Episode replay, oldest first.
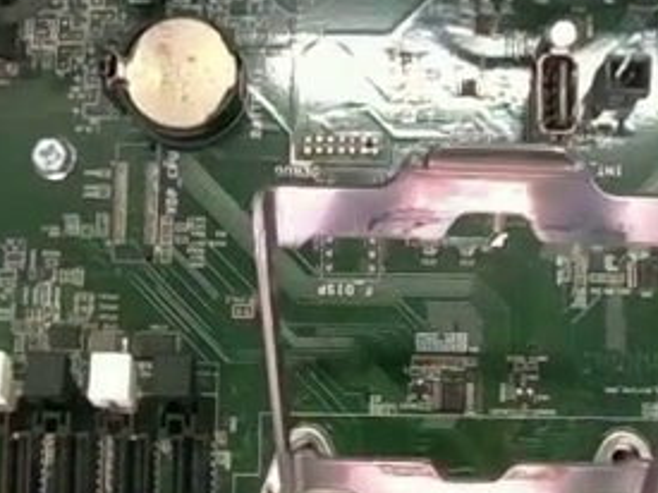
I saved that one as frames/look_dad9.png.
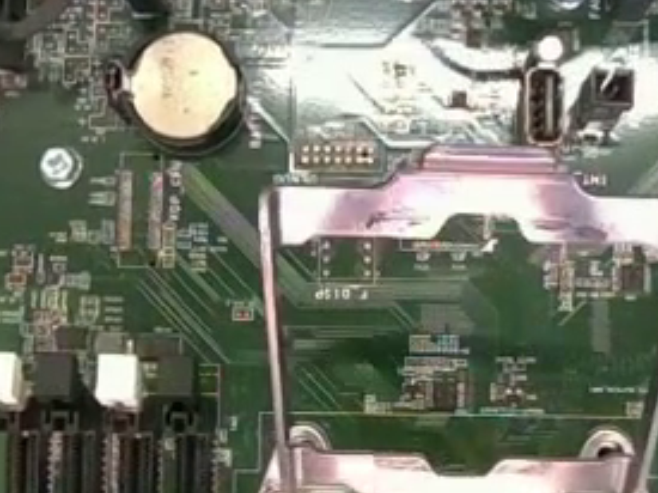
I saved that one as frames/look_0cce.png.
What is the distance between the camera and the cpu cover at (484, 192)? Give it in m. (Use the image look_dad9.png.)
0.121 metres
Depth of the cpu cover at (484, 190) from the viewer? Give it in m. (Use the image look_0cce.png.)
0.126 metres
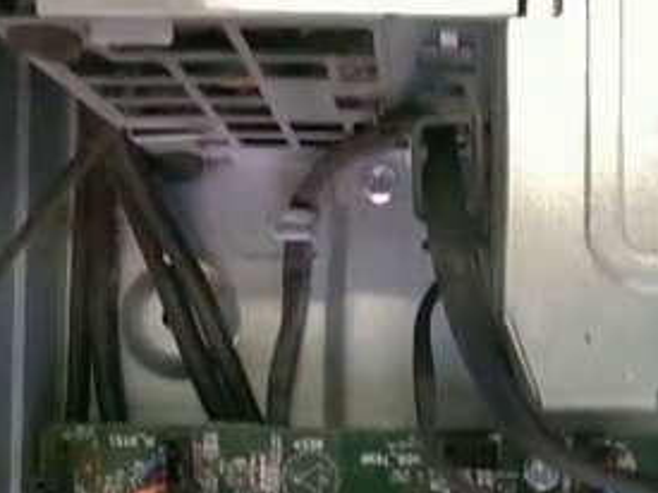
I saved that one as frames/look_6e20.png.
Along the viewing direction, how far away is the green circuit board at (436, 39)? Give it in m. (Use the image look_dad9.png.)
0.174 metres
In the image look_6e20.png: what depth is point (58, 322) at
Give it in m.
0.225 metres
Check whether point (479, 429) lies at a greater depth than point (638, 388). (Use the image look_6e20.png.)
Yes
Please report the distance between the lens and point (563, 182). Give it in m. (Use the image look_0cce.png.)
0.125 metres
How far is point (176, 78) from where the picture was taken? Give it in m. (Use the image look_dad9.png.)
0.171 metres
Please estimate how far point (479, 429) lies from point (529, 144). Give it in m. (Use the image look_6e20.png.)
0.094 metres
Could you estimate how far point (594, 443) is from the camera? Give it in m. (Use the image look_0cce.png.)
0.167 metres
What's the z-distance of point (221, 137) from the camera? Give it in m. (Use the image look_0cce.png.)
0.179 metres
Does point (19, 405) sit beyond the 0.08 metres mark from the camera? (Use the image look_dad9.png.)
Yes
